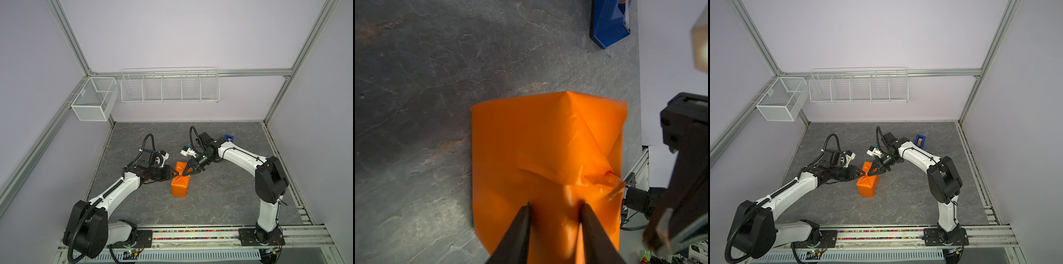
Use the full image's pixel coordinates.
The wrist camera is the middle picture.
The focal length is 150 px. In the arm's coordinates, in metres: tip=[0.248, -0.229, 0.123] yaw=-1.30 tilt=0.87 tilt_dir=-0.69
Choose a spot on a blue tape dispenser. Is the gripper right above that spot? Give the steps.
Blue tape dispenser: pixel (610, 22)
Spot straight below the gripper: (482, 175)
Gap right in the picture: about 0.230 m
Gap up in the picture: about 0.249 m
Picture right, in the arm's axes = (cos(yaw), sin(yaw)) = (cos(-1.30), sin(-1.30)) = (0.267, -0.964)
Picture up, in the arm's axes = (-sin(yaw), cos(yaw)) = (0.964, 0.267)
Move = gap right * picture right + gap up * picture up = 0.230 * (0.267, -0.964) + 0.249 * (0.964, 0.267) = (0.301, -0.155) m
Target = tip + move = (0.248, -0.229) + (0.301, -0.155) = (0.549, -0.384) m
Length of the move = sqrt(0.301^2 + (-0.155)^2) = 0.339 m
Lined up (within 0.02 m)? 0.339 >= 0.02, so no
